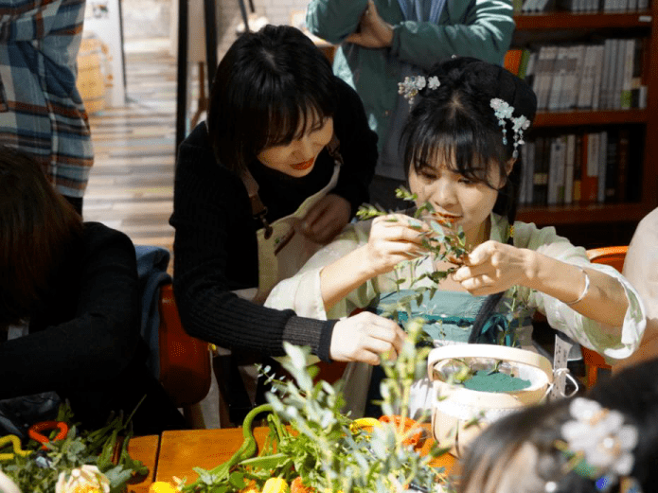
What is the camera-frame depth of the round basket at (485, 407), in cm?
122.2
